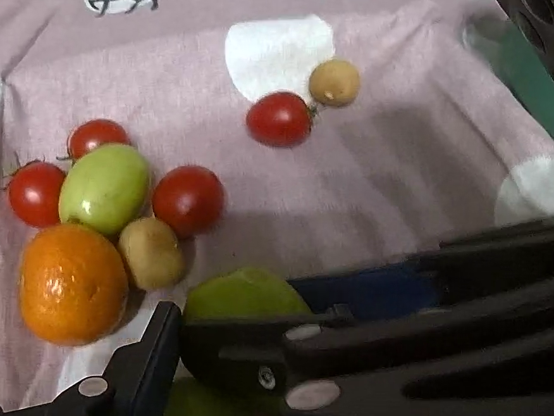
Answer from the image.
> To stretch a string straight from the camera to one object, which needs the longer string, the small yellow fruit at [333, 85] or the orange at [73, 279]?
the small yellow fruit
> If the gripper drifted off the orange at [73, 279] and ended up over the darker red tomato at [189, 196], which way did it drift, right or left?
right
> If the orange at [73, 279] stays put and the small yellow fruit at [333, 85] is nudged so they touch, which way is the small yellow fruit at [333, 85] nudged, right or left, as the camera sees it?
left
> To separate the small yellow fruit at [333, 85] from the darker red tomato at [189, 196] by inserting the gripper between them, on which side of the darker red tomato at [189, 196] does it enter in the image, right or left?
right
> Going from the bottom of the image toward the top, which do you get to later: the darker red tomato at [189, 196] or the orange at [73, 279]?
the darker red tomato
